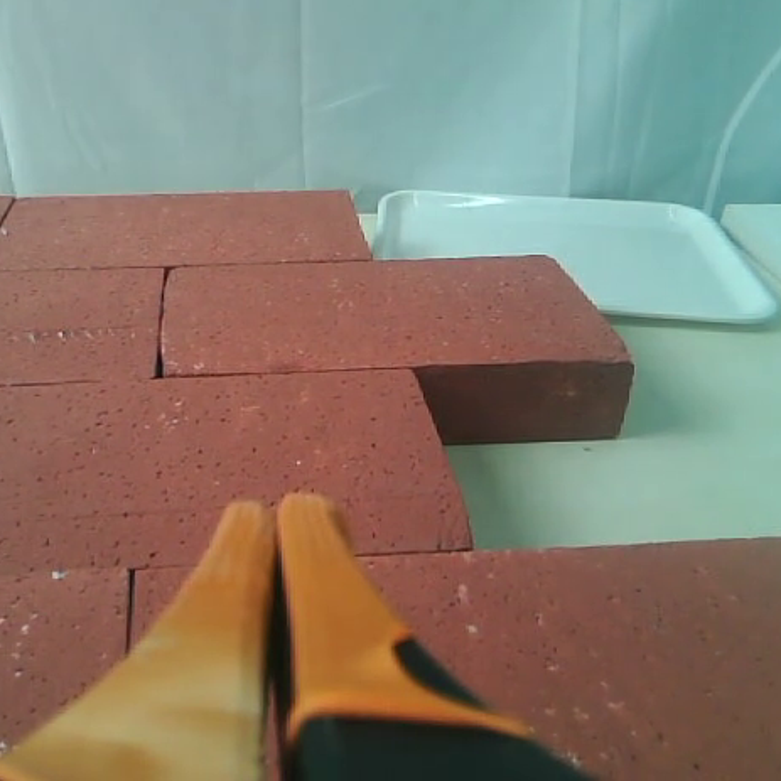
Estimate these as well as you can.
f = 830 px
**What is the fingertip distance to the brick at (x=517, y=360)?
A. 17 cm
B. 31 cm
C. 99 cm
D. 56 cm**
B

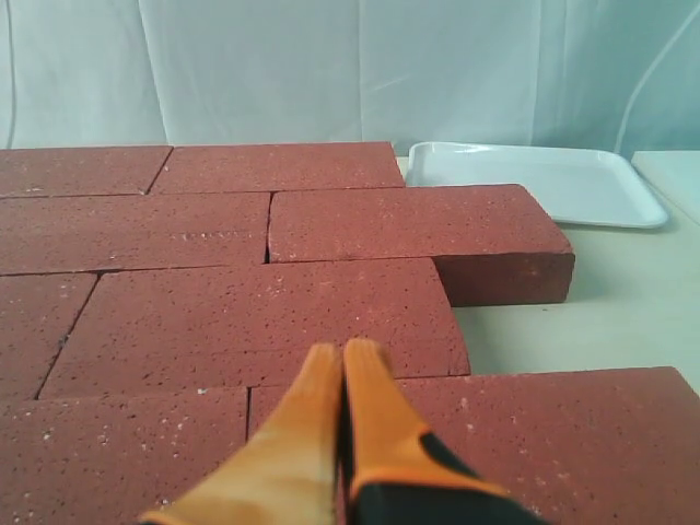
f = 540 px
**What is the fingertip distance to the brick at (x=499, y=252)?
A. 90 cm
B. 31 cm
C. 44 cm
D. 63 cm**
B

